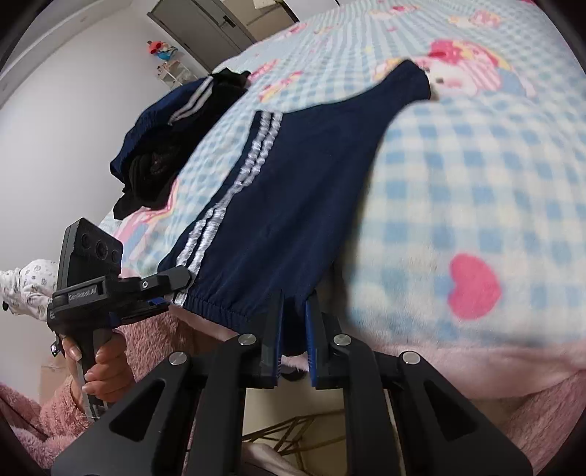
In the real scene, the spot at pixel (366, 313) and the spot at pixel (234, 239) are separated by 112 mm, point to point.
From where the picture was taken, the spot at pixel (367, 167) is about 152 mm away.
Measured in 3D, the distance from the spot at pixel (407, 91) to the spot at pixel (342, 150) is 102 mm.
